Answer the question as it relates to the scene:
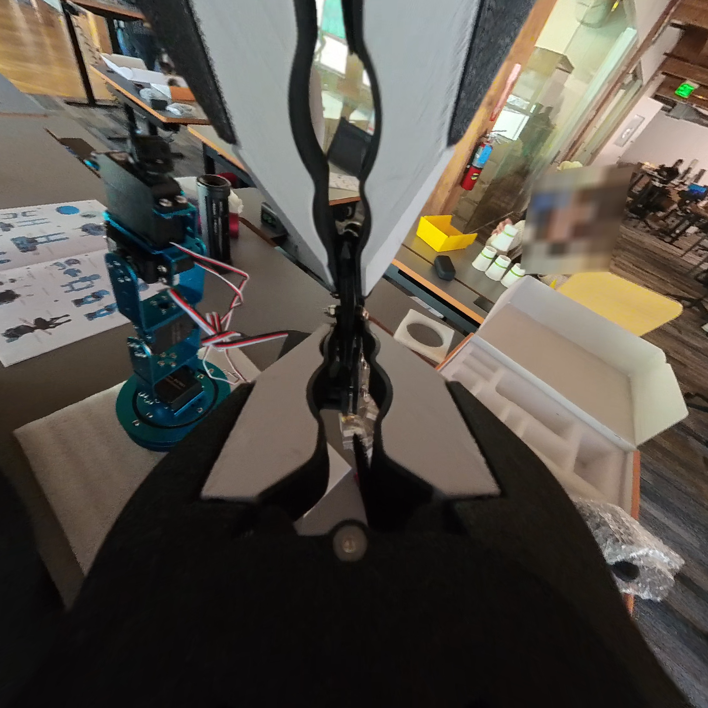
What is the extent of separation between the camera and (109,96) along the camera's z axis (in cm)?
397.9

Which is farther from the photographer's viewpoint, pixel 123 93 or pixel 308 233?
pixel 123 93

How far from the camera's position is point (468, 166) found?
2.357m

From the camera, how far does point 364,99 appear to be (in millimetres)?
4027

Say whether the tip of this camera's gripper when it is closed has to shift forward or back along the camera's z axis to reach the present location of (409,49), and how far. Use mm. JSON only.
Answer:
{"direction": "back", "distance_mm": 86}

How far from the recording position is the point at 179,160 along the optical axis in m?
3.293

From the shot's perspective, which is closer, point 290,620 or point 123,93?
point 290,620

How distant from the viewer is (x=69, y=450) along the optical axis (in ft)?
1.170

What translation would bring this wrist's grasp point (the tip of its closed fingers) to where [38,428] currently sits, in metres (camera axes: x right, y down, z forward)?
(-0.385, 0.106, 0.211)

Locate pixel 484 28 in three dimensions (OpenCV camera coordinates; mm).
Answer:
(28, -69, 63)

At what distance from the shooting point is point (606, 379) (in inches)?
25.70

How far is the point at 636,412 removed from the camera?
1.888 ft

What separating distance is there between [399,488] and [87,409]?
0.487 meters

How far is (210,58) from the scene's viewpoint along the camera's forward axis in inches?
2.82

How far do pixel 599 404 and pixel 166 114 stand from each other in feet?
10.461

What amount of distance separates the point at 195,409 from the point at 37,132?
2.125 metres

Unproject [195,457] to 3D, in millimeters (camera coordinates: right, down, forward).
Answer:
(-38, 25, 71)

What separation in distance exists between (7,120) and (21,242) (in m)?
1.742

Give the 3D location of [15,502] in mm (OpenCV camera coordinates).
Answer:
(-358, 157, 314)

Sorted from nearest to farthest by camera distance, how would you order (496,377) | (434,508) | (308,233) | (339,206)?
(434,508) < (308,233) < (496,377) < (339,206)

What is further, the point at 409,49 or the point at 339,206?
the point at 339,206

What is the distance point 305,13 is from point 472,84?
0.133 ft

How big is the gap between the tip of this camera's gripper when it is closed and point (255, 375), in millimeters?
383

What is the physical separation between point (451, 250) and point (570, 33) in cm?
278.0

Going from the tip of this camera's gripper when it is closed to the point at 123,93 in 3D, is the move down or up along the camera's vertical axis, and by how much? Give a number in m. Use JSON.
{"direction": "up", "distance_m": 2.117}

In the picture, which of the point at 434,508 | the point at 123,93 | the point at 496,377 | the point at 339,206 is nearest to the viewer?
the point at 434,508

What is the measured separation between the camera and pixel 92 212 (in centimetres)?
65.8
